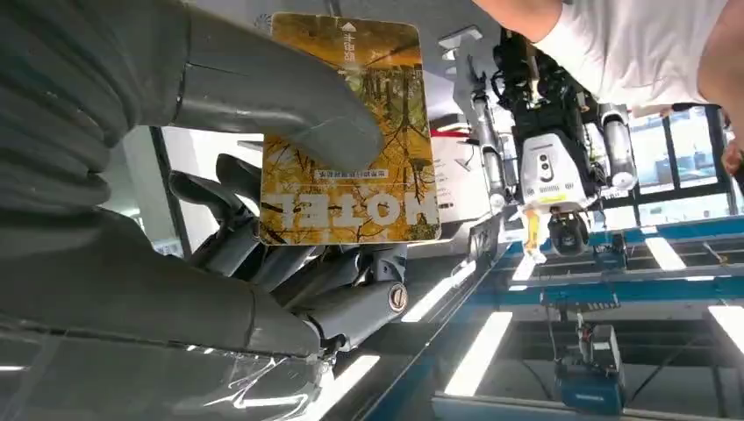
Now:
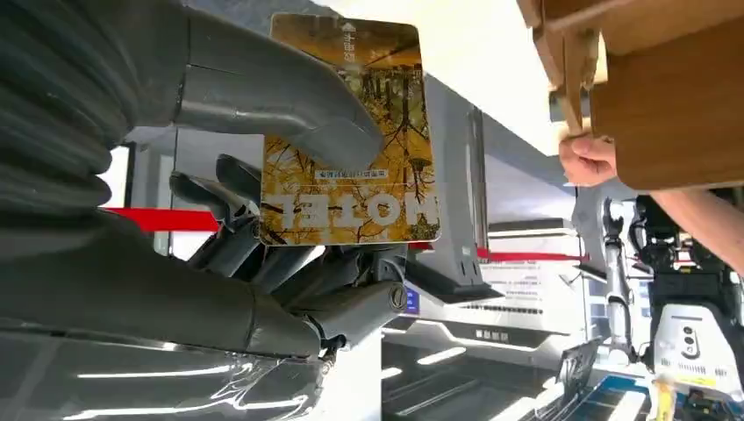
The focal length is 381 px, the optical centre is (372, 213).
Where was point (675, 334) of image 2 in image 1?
[534, 164]
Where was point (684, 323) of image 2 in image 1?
[540, 152]
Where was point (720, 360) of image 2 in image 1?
[568, 175]
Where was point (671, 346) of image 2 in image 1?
[533, 176]
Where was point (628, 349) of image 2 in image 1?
[503, 191]
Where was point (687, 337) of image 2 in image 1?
[543, 163]
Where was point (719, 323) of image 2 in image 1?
[565, 144]
